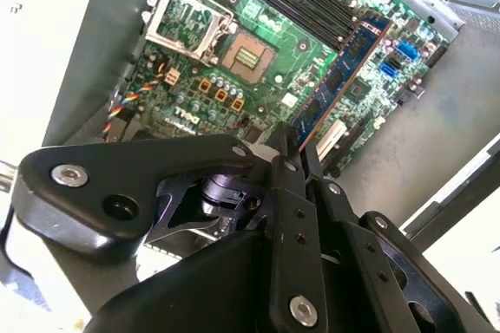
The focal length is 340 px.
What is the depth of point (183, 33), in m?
0.311
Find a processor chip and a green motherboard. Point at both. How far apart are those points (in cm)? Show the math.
Processor chip: at (247, 59), depth: about 32.7 cm
Green motherboard: at (249, 83), depth: about 33.7 cm
Offset in the image plane: about 2.1 cm
Depth offset = 33.7 - 32.7 = 1.0 cm
Straight-line distance = sqrt(offset in the image plane^2 + depth offset^2) = sqrt(2.1^2 + 1.0^2) = 2.3 cm
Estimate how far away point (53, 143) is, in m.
0.231
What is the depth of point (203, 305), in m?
0.063
